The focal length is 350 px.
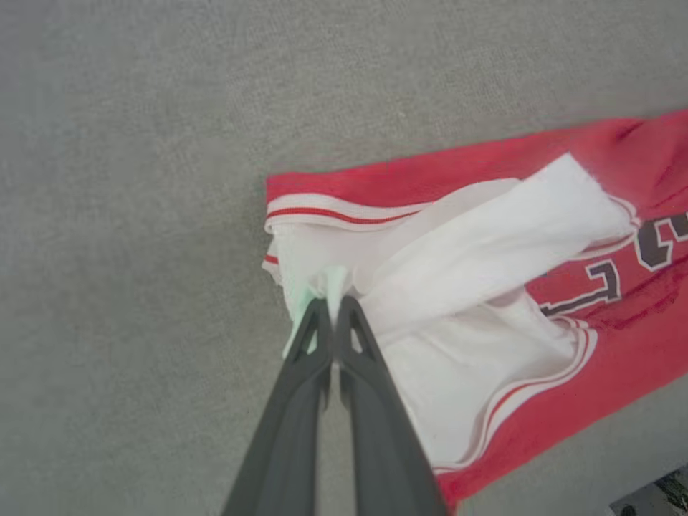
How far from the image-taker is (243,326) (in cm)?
19.3

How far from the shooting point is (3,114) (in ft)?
0.649

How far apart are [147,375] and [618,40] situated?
366mm

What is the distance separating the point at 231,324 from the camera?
193 millimetres

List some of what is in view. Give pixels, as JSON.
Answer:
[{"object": "white sleeve", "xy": [476, 229]}]

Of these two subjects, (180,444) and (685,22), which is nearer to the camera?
(180,444)

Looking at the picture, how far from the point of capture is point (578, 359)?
196 mm

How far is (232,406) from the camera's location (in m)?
0.190

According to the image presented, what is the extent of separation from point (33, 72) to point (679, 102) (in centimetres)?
41.8

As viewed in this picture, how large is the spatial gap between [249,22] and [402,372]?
22.5 centimetres

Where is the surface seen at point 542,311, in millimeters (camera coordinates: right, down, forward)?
(120, 32, 209)

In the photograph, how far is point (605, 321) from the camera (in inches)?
8.12

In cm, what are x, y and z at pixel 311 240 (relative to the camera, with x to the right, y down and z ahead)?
(-1.6, -0.9, 17.9)

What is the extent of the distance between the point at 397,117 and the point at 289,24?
88 millimetres

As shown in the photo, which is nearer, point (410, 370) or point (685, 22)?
point (410, 370)

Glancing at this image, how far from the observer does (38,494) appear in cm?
17.9

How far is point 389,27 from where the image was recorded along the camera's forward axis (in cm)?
22.1
